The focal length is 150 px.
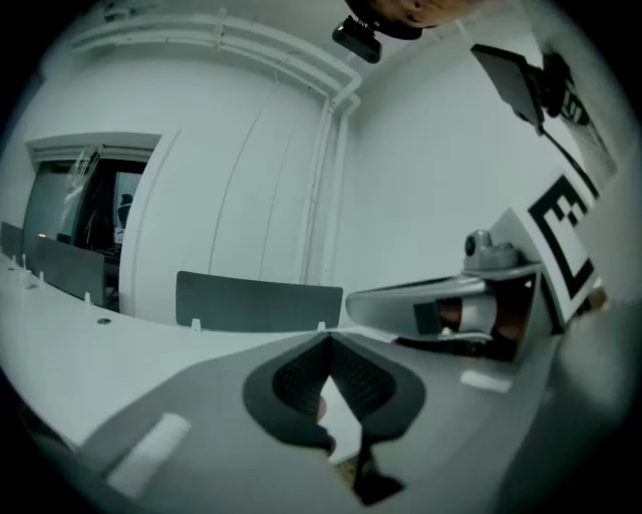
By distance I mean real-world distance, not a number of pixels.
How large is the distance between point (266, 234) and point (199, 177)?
0.574 metres

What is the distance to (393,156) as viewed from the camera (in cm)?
91.0

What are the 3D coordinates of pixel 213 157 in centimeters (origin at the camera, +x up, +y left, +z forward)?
(65.1, 71.5, 75.7)

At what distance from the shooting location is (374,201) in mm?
979

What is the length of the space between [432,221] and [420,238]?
11.3 centimetres

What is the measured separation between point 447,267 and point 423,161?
0.668 meters

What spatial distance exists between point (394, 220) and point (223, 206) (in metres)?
1.042

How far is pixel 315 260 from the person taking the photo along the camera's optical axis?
1.040m

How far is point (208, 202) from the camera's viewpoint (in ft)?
2.464

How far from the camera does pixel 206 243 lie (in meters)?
0.743

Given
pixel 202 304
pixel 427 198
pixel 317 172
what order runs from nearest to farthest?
pixel 202 304
pixel 427 198
pixel 317 172

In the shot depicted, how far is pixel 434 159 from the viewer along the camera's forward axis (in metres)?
0.698

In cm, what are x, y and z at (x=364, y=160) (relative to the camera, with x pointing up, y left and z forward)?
(79.6, -34.9, 110.3)

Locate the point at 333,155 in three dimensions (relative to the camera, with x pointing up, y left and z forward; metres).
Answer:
(0.900, -0.099, 1.194)

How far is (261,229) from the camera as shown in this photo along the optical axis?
907mm

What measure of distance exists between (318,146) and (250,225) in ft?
2.916

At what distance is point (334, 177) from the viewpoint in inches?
44.98

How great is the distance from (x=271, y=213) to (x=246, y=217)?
0.537 feet

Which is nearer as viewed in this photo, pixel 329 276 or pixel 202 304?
pixel 202 304

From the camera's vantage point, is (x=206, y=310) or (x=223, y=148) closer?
(x=206, y=310)

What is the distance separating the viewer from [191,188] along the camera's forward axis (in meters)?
0.696

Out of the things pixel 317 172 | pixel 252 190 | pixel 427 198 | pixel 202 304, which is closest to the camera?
pixel 202 304
